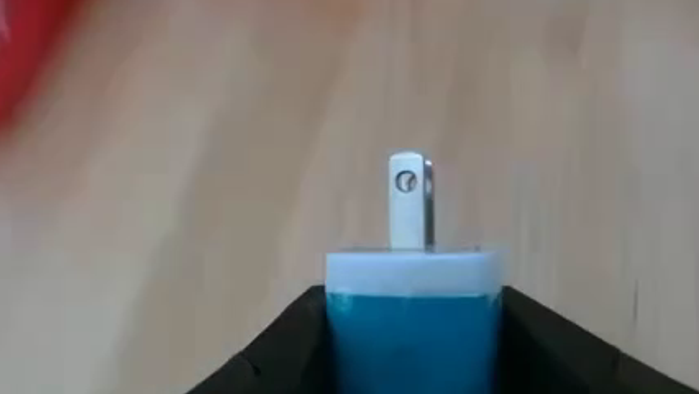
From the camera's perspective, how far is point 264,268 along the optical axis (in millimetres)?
186

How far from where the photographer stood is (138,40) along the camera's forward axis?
0.246 metres

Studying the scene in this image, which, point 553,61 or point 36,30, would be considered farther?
point 36,30

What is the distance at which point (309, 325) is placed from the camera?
0.085 metres

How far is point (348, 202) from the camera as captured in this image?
0.191 meters

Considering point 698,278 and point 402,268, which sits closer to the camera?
point 402,268

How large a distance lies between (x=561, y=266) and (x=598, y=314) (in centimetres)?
1.8

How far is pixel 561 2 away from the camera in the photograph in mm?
213

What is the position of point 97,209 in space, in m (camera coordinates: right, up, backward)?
(-0.099, -0.005, -0.209)

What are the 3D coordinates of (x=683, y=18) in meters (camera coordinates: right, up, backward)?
(0.126, 0.067, -0.199)

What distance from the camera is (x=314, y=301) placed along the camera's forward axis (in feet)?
0.318

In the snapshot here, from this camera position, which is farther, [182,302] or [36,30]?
[36,30]

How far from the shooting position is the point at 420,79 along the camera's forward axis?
0.209 metres

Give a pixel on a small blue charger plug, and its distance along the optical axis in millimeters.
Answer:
(414, 380), 86 millimeters

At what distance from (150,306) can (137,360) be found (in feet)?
0.061

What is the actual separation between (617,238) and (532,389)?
0.354ft

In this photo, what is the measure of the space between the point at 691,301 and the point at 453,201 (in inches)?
3.08

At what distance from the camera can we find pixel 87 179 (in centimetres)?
21.6
